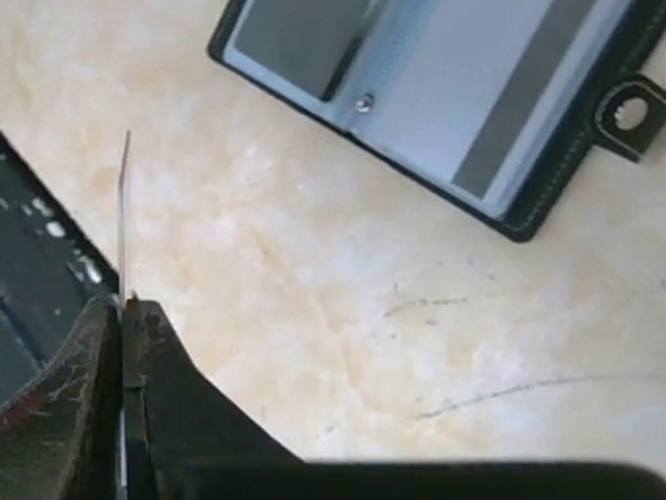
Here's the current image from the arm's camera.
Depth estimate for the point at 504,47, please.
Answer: About 30.4 cm.
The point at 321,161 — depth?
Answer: The camera is 35.0 cm from the point at 321,161.
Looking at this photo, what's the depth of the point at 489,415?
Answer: That's 32.4 cm.
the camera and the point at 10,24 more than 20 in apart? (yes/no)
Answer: No
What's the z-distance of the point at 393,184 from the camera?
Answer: 33.6 cm or so.
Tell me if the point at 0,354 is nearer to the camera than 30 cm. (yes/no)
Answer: No
